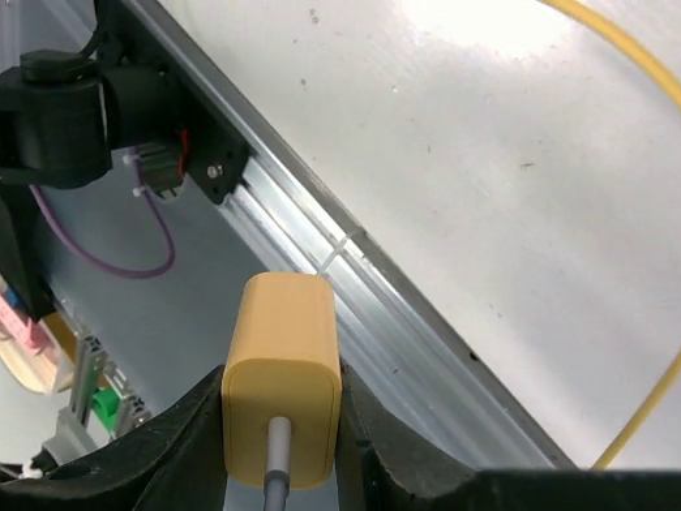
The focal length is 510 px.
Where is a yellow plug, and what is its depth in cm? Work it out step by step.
Pixel: (283, 361)
Edge pixels: (223, 380), (341, 380)
Apparent size = 341 - 223 = 118 px
True size ≈ 2.7 cm
Depth = focal length * true size / apparent size = 510 * 2.7 / 118 = 11.7 cm
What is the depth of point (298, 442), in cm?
8.7
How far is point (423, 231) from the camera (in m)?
0.33
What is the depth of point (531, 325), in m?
0.31
